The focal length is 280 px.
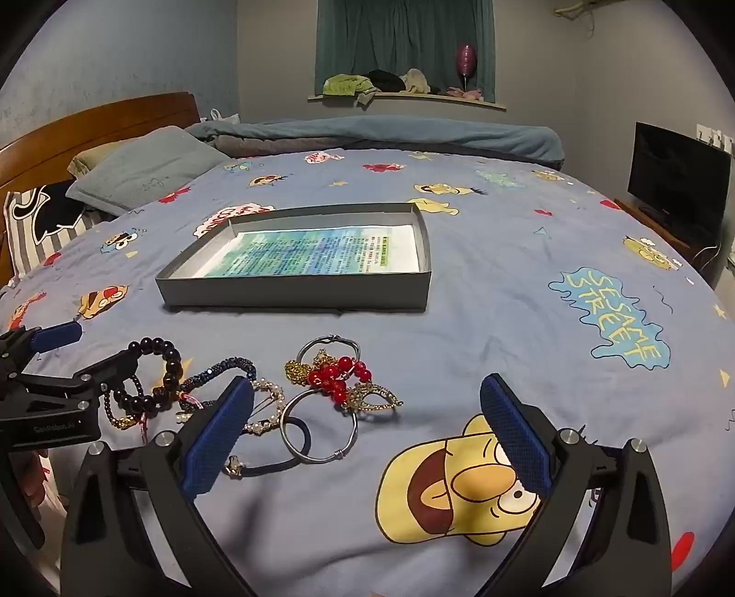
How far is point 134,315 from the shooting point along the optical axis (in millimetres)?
256

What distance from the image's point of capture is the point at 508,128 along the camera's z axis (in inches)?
37.76

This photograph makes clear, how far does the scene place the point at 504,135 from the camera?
0.950 metres

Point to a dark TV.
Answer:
[675, 184]

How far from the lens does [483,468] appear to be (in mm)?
126

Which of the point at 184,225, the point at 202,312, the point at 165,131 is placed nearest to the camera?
the point at 202,312

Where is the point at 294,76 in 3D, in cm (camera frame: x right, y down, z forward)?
(-58.3, -188.3, 175.7)

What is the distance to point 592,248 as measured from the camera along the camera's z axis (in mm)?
331

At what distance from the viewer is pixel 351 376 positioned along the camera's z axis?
185mm

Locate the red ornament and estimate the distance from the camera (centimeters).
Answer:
(338,374), 18.0 centimeters

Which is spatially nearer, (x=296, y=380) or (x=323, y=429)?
(x=323, y=429)

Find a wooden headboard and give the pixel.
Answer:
[92,124]

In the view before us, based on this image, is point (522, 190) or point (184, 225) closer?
point (184, 225)

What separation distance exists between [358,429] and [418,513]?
6.2 centimetres

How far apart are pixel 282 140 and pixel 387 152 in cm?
49.1

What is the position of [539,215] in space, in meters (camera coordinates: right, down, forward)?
(0.327, -0.159, 0.438)

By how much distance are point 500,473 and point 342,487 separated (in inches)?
3.40

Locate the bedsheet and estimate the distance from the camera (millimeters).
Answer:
(482, 331), 210 millimeters

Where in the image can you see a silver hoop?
(319, 427)

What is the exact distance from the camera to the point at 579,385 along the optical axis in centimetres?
15.9

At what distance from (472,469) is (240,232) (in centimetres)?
43.8

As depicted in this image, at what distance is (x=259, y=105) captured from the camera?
1928 millimetres
